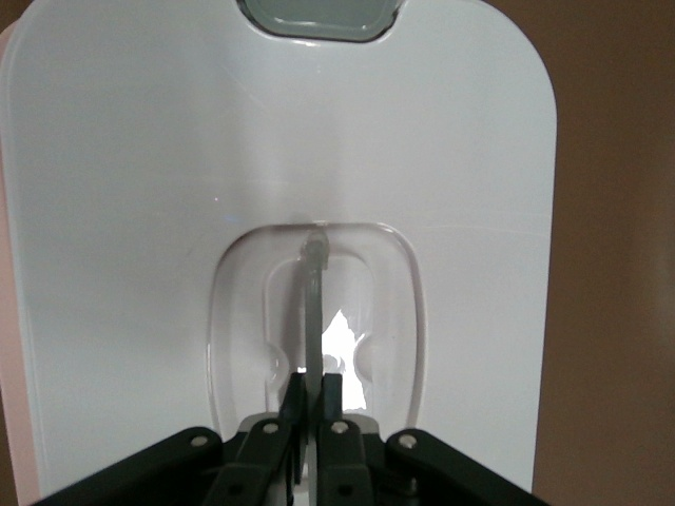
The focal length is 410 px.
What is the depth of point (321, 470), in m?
0.093
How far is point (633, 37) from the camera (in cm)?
39.3
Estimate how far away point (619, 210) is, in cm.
41.8
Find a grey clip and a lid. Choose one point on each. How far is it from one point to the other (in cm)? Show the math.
Grey clip: at (315, 16), depth ~ 17.3 cm
Lid: at (127, 211), depth ~ 16.7 cm
Difference in the image plane ~ 11.4 cm
Depth difference = 17.3 - 16.7 = 0.6 cm
Straight-line distance = sqrt(difference in the image plane**2 + depth difference**2) = sqrt(11.4**2 + 0.6**2) = 11.4 cm
